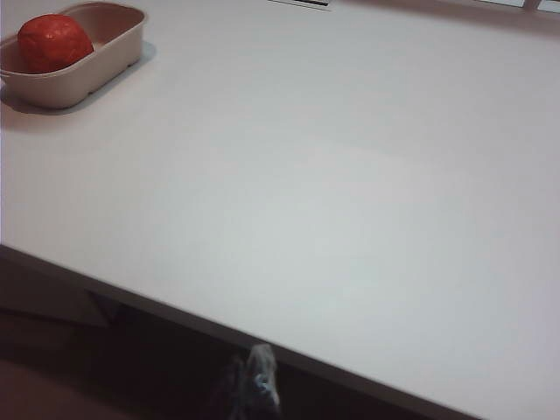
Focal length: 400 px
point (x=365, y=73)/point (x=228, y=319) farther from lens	Point (x=365, y=73).
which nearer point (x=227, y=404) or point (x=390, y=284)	Point (x=227, y=404).
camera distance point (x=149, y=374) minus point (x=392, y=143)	22.6 inches.
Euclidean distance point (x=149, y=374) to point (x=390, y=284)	34.8 inches.
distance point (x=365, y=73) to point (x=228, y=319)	14.9 inches.
